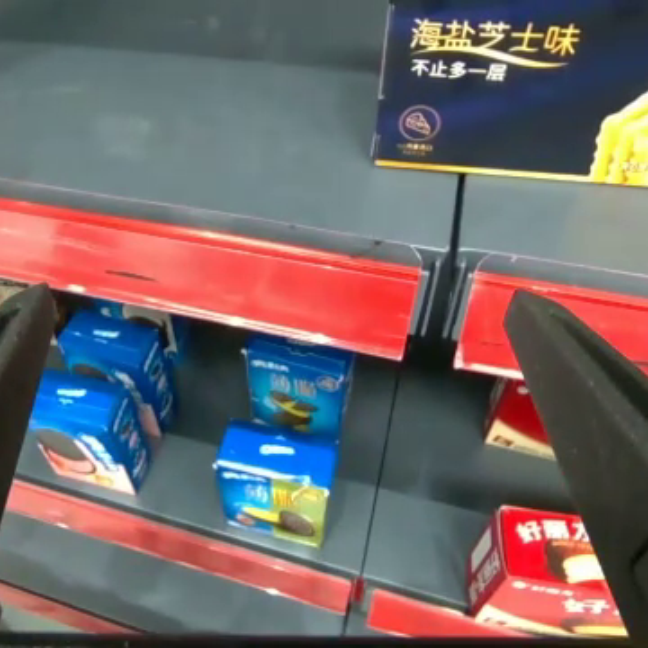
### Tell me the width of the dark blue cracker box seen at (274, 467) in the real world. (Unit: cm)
My estimate is 9.4 cm.

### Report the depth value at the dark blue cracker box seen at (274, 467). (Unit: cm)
It's about 48.6 cm away.

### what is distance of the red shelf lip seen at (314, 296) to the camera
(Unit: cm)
25.9 cm from the camera.

